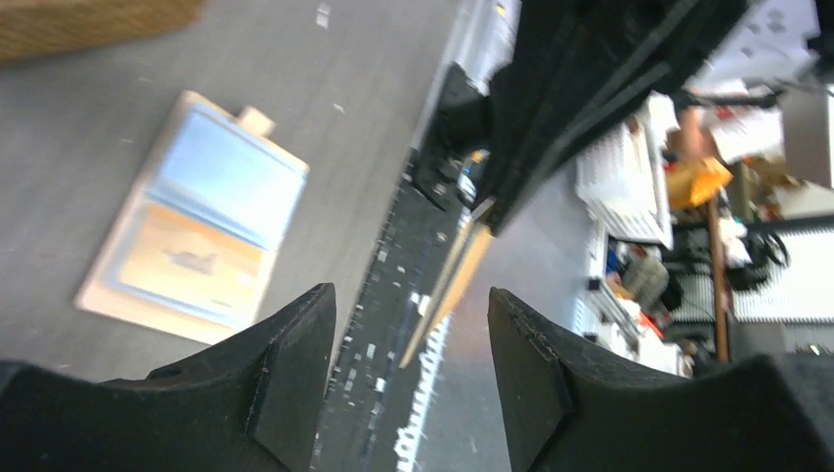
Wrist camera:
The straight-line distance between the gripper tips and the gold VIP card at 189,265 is 20.1 cm.
